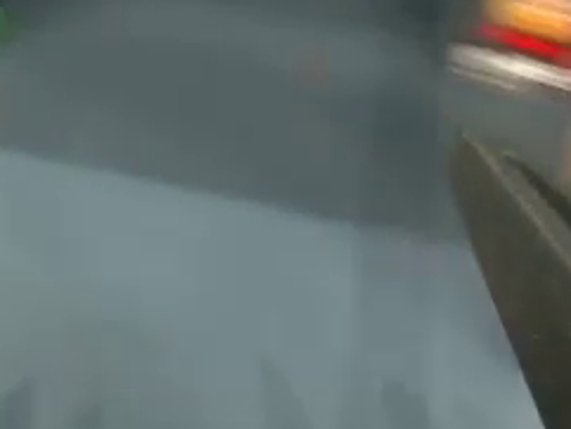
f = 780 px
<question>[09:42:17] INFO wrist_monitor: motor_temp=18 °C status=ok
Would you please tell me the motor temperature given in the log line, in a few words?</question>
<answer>18 °C</answer>
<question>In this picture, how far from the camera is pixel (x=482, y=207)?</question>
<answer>4.9 inches</answer>
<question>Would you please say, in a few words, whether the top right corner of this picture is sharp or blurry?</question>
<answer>It is blurry.</answer>
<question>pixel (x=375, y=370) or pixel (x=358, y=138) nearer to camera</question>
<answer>pixel (x=375, y=370)</answer>
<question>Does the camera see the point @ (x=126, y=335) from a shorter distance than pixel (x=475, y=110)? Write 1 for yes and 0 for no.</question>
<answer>1</answer>
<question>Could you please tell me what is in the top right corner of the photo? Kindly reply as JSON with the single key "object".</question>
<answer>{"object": "an unidentified blurred item with orange, red and white bands"}</answer>
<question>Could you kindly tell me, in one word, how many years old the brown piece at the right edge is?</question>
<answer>Unknown</answer>
